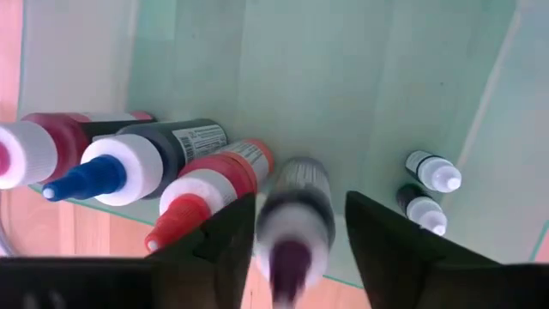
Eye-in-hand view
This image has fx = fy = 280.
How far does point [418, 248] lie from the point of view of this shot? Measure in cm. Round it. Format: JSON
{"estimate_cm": 6}
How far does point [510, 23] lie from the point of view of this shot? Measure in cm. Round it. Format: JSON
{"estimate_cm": 16}
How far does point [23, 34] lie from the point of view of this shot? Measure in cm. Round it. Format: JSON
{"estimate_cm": 20}
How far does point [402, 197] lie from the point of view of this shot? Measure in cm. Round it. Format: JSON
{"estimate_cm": 18}
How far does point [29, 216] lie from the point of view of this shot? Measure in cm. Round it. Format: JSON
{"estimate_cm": 23}
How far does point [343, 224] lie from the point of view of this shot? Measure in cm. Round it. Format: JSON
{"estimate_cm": 20}
